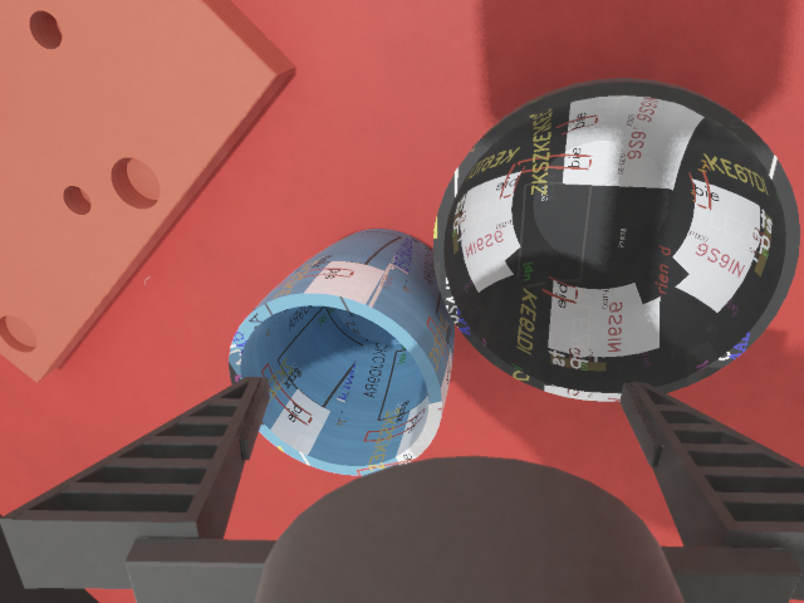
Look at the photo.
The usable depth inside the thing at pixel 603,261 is 4.1 centimeters.
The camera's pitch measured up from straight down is 32°.
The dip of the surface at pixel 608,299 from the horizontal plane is 49°.
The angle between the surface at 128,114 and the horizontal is 0°.
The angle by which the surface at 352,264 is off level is 86°.
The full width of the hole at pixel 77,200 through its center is 1.1 centimeters.
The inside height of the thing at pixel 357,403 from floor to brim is 6.0 centimeters.
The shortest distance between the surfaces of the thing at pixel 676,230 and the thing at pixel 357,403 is 0.6 centimeters.
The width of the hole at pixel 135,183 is 1.9 centimeters.
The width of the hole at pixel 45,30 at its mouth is 1.2 centimeters.
